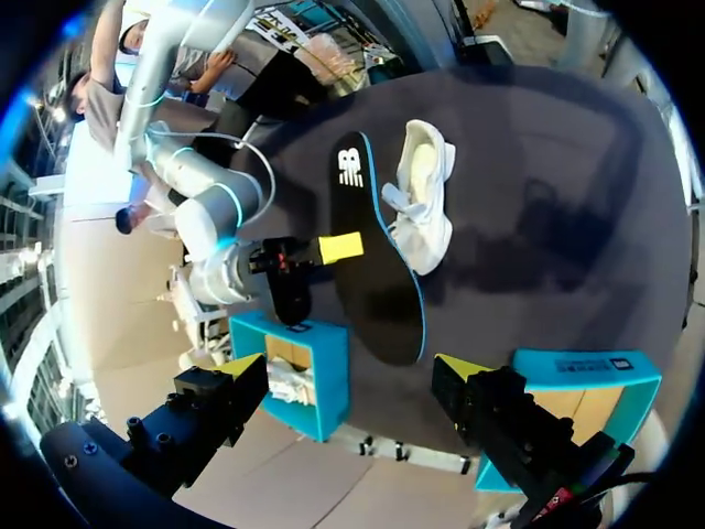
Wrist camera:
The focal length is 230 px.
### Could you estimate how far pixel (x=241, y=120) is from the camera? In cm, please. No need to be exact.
120 centimetres

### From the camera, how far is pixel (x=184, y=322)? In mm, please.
1548 millimetres

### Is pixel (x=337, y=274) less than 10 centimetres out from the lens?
No

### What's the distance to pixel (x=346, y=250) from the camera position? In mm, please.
225 millimetres

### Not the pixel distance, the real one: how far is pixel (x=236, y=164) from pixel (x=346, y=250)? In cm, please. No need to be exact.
90 centimetres

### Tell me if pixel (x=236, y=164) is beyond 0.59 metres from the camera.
Yes

